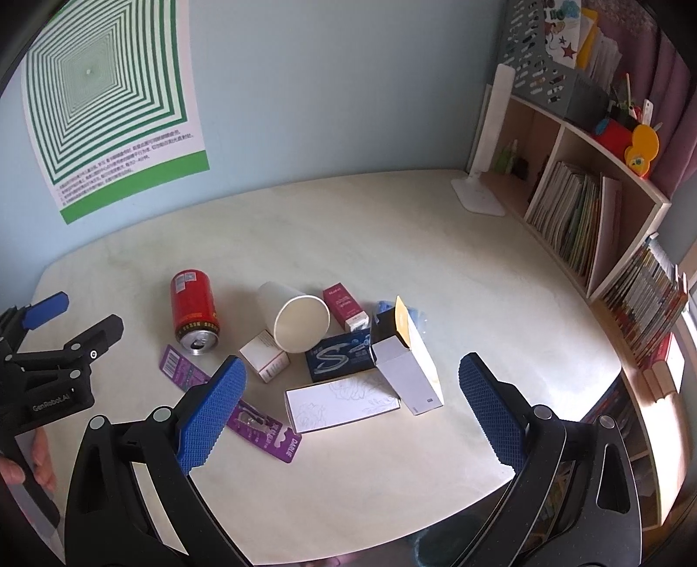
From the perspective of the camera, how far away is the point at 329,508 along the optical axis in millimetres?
210

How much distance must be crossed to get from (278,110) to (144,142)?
1.011 feet

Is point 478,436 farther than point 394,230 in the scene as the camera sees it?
No

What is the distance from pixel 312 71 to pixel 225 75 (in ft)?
0.59

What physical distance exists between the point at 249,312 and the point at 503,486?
424 millimetres

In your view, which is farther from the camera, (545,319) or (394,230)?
(394,230)

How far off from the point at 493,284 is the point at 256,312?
390mm

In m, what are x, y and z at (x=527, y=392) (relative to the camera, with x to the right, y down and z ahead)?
(0.248, 0.152, 0.295)

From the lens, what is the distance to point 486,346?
0.34 metres

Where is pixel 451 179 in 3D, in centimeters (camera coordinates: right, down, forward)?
(27.2, -28.6, 65.7)

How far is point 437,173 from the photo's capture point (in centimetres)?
67.0

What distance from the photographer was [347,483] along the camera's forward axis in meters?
0.23

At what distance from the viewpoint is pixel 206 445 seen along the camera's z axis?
70 millimetres

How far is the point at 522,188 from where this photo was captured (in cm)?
67.3

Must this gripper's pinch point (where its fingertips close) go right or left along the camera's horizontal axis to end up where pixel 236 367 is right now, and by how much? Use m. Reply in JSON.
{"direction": "left", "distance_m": 0.050}

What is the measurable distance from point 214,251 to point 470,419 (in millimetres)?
491

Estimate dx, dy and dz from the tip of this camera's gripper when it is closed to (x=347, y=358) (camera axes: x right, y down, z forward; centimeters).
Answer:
(-0.6, 5.1, 17.6)

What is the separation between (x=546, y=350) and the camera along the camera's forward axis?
13.19 inches

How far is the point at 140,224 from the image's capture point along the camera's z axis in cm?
50.0

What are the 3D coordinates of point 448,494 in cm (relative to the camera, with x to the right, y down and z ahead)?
(10.9, 23.8, 21.8)

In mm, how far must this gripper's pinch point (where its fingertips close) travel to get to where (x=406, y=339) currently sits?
105

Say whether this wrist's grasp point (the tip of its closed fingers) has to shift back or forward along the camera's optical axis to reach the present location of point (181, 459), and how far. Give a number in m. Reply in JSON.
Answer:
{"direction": "back", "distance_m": 0.075}

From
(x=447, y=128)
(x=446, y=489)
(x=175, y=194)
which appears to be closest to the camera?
(x=446, y=489)

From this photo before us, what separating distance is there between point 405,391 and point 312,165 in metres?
0.54

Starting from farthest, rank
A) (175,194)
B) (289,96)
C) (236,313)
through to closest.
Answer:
(175,194) → (289,96) → (236,313)

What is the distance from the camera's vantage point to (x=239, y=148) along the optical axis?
498mm

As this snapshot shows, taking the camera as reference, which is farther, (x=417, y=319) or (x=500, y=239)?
(x=500, y=239)
